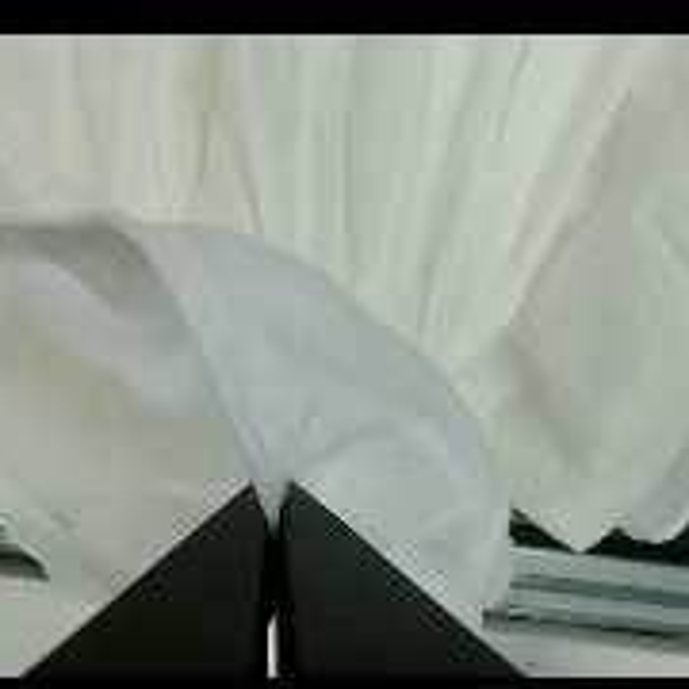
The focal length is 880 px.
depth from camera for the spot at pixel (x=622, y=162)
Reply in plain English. It's roughly 0.336 meters from the lens.
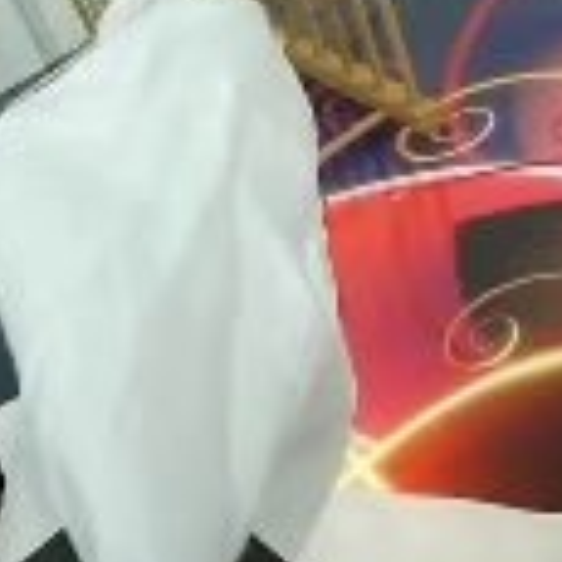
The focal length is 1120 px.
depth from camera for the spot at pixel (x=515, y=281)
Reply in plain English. It's roughly 0.665 meters from the lens.
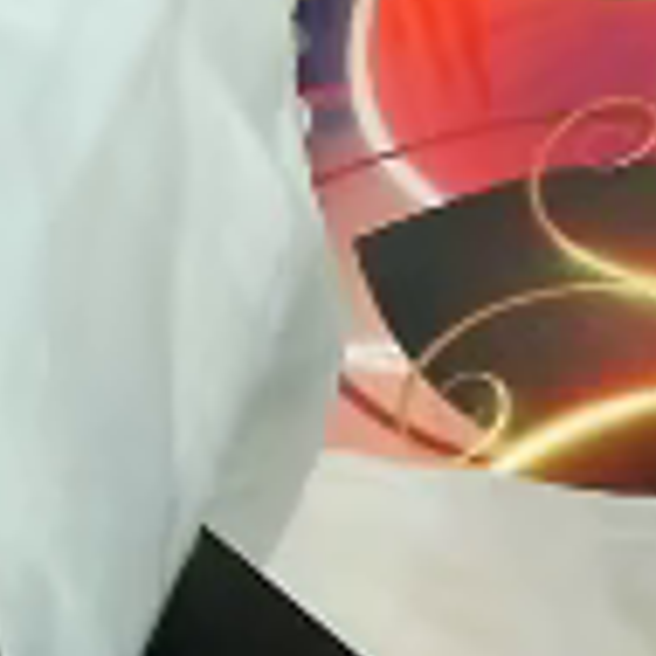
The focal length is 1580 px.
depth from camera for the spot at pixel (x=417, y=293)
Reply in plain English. It's roughly 0.633 meters from the lens.
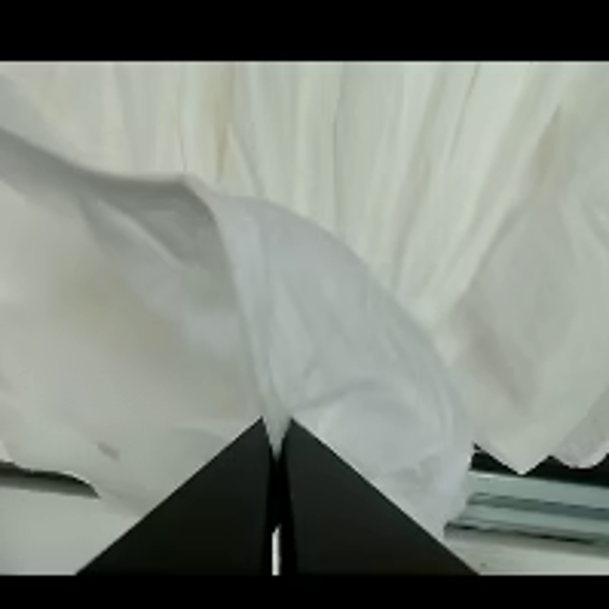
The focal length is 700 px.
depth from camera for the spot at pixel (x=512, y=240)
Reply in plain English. It's roughly 0.344 meters from the lens.
